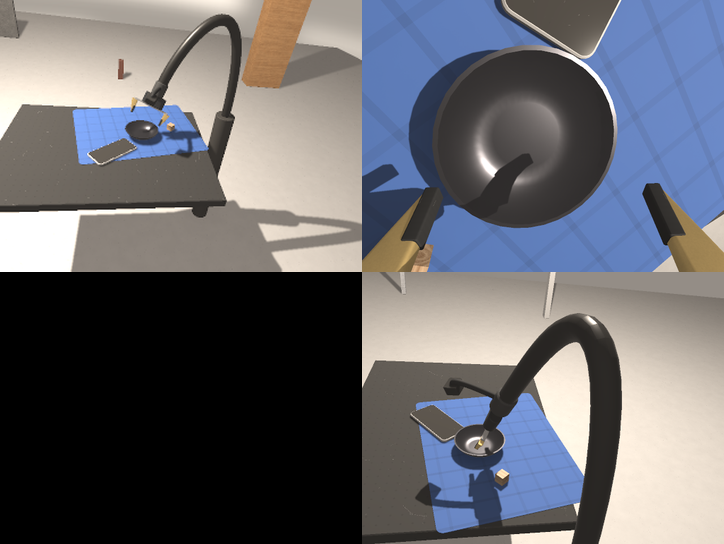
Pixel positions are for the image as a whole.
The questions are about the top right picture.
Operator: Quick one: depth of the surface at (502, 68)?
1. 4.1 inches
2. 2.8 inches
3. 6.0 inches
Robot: 3.
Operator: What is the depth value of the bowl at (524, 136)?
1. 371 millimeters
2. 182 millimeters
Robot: 2.
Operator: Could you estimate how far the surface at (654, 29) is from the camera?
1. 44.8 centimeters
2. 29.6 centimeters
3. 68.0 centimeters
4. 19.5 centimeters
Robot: 4.
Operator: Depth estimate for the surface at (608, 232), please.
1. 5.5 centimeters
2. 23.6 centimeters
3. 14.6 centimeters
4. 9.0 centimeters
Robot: 2.
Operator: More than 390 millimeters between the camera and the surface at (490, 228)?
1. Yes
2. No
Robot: 2.
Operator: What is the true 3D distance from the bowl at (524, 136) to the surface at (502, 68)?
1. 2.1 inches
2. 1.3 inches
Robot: 1.
